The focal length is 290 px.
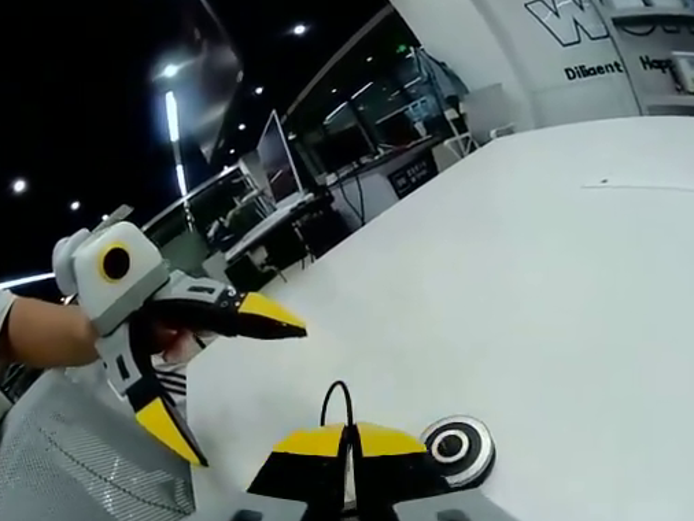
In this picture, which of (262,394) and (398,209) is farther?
(398,209)

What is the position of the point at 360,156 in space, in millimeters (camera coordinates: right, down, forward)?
(129, -1010, 2701)

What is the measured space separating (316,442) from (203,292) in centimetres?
15.7

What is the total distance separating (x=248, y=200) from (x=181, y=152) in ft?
4.34

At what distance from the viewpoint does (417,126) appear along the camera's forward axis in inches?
95.32

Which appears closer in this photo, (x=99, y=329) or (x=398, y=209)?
(x=99, y=329)

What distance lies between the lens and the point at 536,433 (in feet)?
0.35

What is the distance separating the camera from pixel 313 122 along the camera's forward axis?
437.0cm

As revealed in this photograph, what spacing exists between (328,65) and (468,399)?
4.45 metres

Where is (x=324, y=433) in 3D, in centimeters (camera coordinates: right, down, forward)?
(-0.8, 5.9, 8.6)

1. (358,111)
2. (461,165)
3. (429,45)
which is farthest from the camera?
(358,111)

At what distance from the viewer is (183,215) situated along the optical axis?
4.10m

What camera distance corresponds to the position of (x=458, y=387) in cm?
16.6

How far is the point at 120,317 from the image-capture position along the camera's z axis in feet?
0.54

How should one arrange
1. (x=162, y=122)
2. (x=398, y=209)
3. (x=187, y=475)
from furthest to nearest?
1. (x=162, y=122)
2. (x=398, y=209)
3. (x=187, y=475)

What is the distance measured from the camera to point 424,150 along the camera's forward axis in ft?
6.94

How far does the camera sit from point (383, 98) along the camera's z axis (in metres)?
3.42

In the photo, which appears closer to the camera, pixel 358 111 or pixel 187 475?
pixel 187 475

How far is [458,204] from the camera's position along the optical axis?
18.95 inches

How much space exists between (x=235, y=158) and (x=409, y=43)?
348.9 centimetres

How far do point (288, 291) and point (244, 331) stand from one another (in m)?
0.34

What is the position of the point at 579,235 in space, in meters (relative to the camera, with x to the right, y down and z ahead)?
(0.236, -0.032, 0.225)

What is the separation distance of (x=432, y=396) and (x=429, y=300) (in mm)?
117
